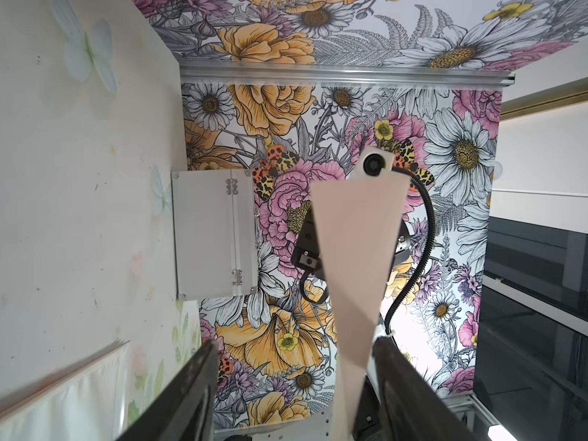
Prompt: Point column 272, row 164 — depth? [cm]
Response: 68.7 centimeters

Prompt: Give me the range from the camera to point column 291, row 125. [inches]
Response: 26.6 inches

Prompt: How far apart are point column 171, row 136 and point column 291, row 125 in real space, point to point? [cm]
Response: 30.3 centimeters

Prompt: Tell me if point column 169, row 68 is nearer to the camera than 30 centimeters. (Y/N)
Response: N

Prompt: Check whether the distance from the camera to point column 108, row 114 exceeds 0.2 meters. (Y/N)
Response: Y

